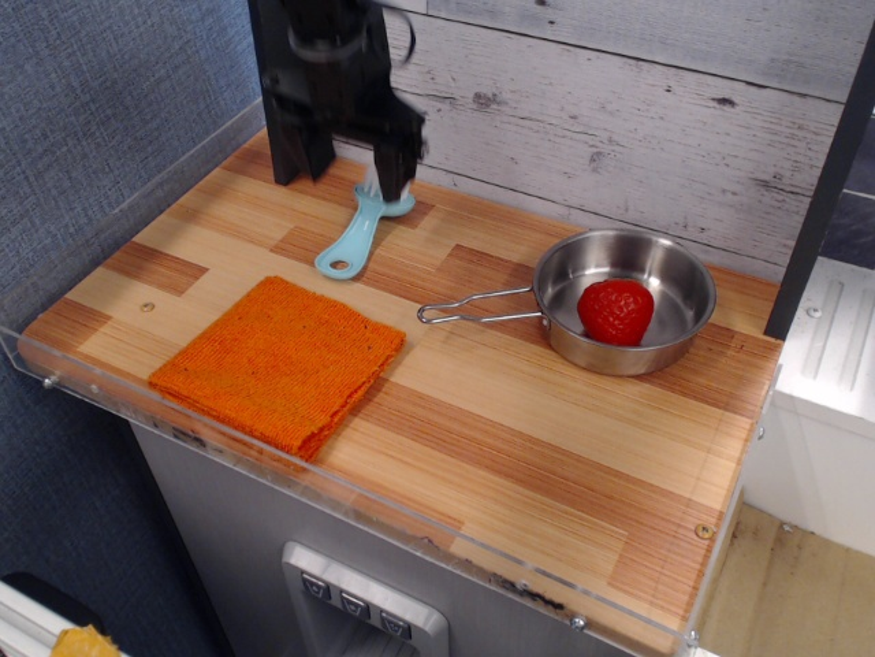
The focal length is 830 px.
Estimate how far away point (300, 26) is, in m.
0.429
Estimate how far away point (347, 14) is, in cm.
42.1
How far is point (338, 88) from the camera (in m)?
0.457
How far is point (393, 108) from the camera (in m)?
0.474
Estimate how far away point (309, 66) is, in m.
0.454
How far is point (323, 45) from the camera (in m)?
0.437
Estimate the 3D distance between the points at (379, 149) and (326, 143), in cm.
6.5
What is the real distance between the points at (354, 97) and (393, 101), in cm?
2.6
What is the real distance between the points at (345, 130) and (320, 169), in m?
0.050
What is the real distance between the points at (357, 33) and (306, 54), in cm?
3.0
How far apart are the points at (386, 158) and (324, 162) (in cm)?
7.3
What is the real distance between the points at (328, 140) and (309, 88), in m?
0.050
